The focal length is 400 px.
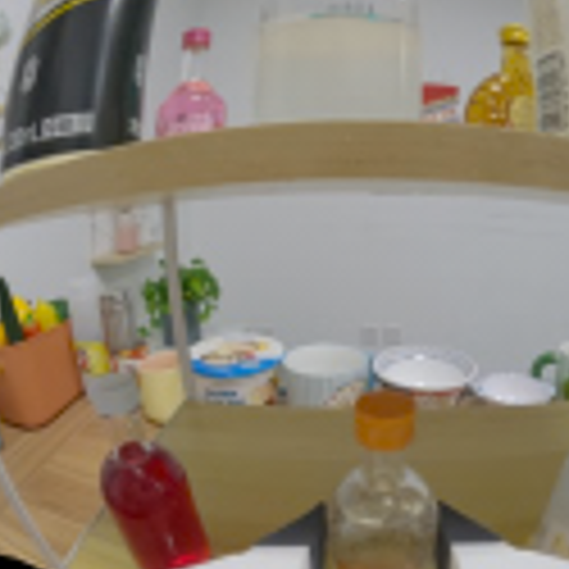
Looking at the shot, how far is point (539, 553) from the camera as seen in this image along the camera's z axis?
0.113 metres

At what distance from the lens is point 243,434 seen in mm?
267

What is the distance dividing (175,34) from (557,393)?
205.1cm

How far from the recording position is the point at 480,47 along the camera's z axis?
156.8 centimetres

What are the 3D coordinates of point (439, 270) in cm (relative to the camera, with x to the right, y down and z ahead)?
(75.4, -7.5, 185.3)

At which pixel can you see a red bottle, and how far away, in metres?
(152, 502), 0.126 metres

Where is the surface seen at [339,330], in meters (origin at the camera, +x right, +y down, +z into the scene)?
(0.277, 0.234, 2.026)

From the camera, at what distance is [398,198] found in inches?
71.77

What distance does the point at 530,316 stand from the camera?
1.790m

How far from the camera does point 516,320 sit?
181.2cm

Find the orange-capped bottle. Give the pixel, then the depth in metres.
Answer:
(384, 539), 0.096 metres

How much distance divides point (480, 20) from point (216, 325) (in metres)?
2.169

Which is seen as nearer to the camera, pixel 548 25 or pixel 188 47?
pixel 548 25

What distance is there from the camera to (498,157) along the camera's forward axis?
63 mm

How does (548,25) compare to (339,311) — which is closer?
(548,25)

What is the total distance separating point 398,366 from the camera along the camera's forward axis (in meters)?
0.536

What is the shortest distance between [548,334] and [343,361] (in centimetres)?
180.7

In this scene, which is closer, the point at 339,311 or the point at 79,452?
the point at 79,452
